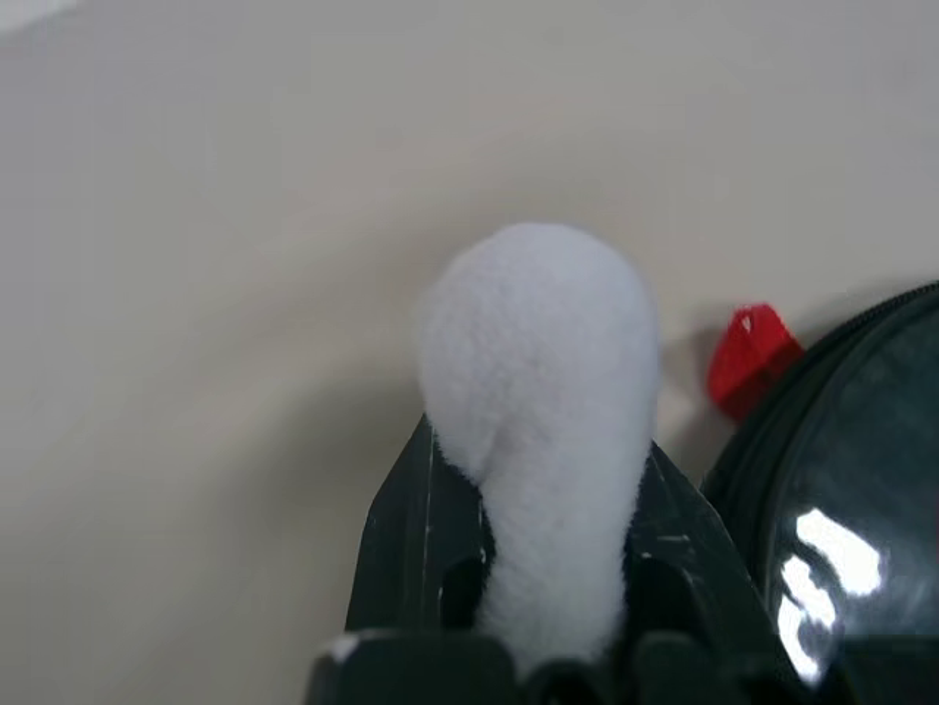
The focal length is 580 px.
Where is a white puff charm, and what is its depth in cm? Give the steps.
Location: (539, 370)
Edge pixels: (442, 449), (647, 449)
Size in the image = 647 − 442 = 205 px
Actual size ≈ 2.4 cm
Distance from the camera = focal length × actual size ÷ size in the image = 580 × 2.4 ÷ 205 = 6.8 cm
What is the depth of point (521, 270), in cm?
6.7
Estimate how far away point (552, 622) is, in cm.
6.1
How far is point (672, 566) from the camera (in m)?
0.059
